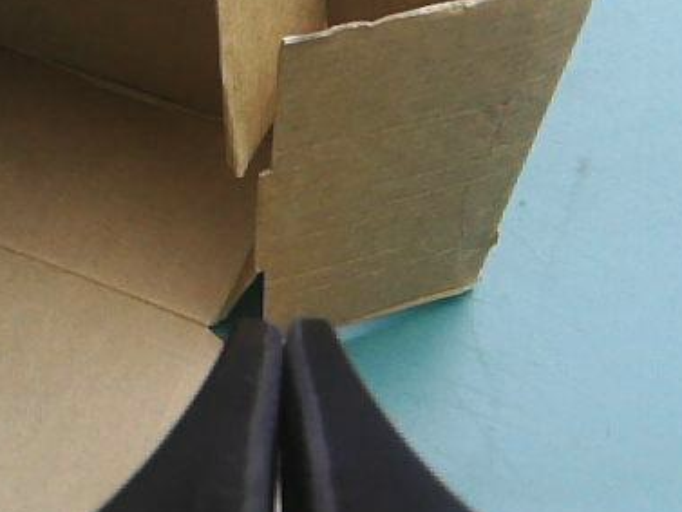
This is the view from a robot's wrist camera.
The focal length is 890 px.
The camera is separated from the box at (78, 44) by 0.437 meters.
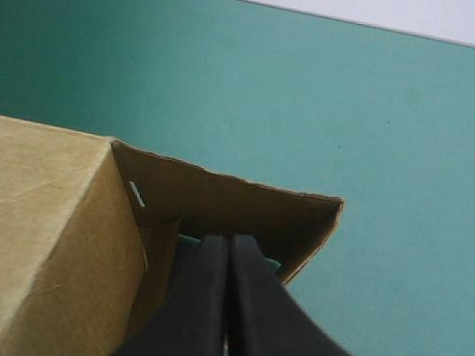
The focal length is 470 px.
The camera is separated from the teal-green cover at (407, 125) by 0.437 meters.
